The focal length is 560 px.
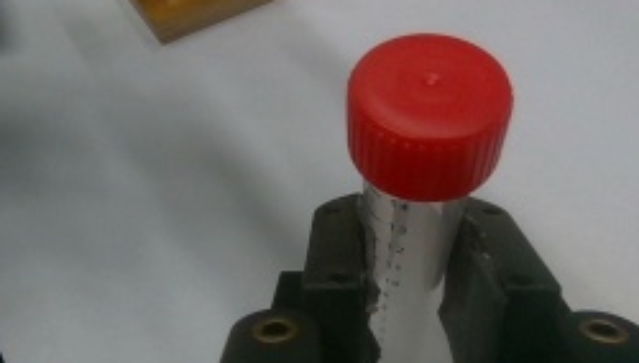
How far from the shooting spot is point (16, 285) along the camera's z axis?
229 mm

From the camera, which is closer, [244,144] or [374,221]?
[374,221]

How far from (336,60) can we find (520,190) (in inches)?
4.81

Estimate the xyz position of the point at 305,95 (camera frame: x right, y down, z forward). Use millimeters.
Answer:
(-7, -44, 289)

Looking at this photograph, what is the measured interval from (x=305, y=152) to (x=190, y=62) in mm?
91

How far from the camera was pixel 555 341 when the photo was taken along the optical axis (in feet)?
0.23

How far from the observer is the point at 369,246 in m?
0.09

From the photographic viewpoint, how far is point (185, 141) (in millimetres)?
274

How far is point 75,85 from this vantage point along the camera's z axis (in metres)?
0.30

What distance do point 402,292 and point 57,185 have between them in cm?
21.6

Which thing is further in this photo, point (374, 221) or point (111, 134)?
point (111, 134)

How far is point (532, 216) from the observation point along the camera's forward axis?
9.30 inches

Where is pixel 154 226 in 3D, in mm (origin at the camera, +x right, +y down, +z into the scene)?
(-71, 20, 244)

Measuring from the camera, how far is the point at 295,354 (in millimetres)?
66

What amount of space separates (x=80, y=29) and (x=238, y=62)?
10.0cm

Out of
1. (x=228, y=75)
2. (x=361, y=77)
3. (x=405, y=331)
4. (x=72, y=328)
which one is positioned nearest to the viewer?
(x=361, y=77)

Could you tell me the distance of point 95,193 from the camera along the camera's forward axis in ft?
0.84

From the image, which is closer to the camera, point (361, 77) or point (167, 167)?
point (361, 77)

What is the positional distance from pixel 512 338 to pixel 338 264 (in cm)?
2.6

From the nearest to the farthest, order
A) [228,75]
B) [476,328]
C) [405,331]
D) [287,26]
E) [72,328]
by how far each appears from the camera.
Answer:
1. [476,328]
2. [405,331]
3. [72,328]
4. [228,75]
5. [287,26]

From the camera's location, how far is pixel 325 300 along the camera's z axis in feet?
0.24

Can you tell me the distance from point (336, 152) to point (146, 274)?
100 millimetres

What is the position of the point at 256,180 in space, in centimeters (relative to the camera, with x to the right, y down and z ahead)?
(-2.8, 0.0, 25.7)
